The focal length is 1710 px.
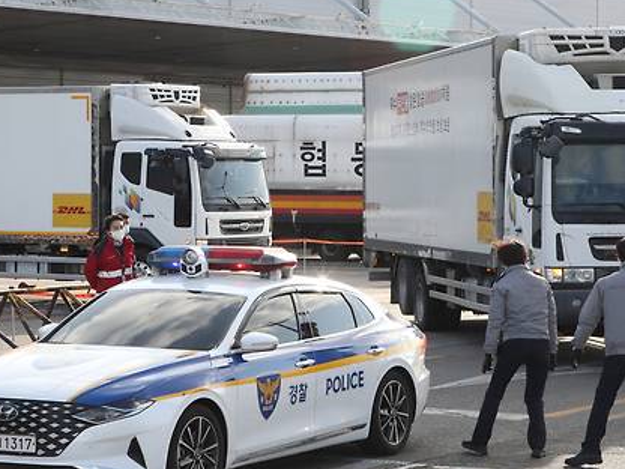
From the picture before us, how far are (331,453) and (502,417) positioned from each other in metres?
2.47

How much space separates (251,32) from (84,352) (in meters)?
32.7

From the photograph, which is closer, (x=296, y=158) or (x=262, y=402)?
(x=262, y=402)

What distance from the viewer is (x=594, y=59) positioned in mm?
19288

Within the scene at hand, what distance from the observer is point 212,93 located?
2242 inches

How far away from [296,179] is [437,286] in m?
18.7

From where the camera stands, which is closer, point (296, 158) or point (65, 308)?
point (65, 308)

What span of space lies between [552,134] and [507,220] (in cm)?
137

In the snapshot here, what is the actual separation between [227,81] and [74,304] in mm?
38043

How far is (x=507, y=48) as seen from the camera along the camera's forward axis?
64.3ft

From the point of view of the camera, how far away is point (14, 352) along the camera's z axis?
11.4 metres

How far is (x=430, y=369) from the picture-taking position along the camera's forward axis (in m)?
18.7

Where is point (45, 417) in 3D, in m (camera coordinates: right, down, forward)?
(-1.58, 1.08, 10.16)

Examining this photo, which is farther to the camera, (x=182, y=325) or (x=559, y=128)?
(x=559, y=128)

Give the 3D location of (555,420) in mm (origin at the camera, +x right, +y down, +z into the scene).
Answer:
(2076, 1588, 14559)

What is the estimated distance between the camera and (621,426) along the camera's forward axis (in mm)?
14156

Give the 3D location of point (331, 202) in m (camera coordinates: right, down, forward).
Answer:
(0.45, -0.78, 41.03)

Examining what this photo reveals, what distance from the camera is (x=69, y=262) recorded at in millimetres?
28880

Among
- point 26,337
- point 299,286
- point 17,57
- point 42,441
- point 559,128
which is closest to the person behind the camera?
point 42,441

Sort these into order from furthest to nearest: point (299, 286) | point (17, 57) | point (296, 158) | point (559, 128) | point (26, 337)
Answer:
1. point (17, 57)
2. point (296, 158)
3. point (26, 337)
4. point (559, 128)
5. point (299, 286)

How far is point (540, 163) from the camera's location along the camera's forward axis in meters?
18.5

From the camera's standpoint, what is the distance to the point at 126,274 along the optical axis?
18951 millimetres

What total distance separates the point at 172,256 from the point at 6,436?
264 cm
